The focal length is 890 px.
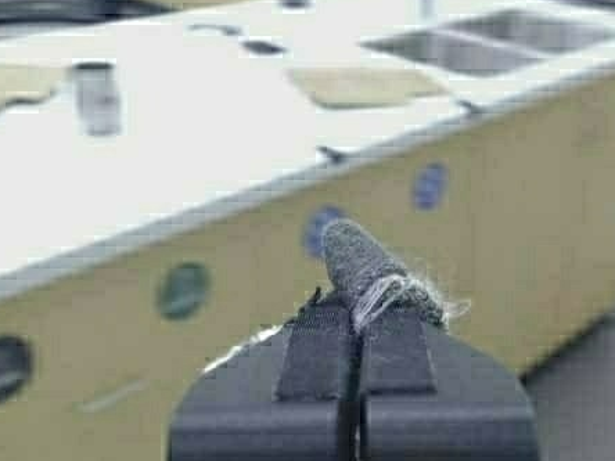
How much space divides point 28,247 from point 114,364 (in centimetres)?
22.0

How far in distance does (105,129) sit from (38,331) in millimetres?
407

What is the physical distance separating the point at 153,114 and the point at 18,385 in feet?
1.80

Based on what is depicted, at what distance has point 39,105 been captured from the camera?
5.010 feet

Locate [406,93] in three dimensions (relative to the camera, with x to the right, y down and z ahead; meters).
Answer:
(0.179, -0.248, 1.609)

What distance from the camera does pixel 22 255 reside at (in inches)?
41.41

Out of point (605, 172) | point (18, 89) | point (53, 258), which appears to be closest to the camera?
point (53, 258)

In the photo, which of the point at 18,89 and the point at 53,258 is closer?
the point at 53,258

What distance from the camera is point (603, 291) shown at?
2.40 meters

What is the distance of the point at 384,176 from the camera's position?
149.9cm

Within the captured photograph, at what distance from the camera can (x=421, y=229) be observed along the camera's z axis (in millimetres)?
1634

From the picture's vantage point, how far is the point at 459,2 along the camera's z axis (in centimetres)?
239.7

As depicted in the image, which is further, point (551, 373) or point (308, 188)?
point (551, 373)

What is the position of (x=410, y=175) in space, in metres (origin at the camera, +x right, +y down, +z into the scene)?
(0.180, -0.097, 1.554)

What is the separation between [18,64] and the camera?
169.0cm

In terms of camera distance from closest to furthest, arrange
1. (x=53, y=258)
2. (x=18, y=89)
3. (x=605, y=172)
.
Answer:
1. (x=53, y=258)
2. (x=18, y=89)
3. (x=605, y=172)

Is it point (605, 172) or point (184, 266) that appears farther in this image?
point (605, 172)

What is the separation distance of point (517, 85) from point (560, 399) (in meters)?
0.84

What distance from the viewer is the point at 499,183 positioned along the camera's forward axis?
5.854ft

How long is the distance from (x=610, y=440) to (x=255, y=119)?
114.7 cm

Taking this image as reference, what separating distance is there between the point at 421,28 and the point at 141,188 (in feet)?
3.58

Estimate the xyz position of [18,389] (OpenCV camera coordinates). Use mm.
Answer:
(-348, 194, 1114)

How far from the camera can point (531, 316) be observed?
2.10 m
